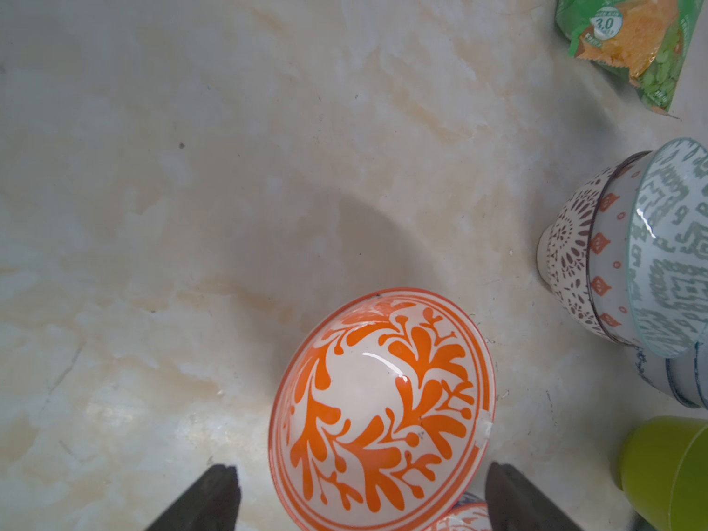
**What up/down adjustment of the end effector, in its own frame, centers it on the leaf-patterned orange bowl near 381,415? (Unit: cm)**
down: 5.8 cm

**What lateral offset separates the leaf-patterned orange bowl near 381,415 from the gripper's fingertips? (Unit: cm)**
right: 1.9 cm

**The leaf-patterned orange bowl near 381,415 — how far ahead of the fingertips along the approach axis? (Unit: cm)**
7.2 cm

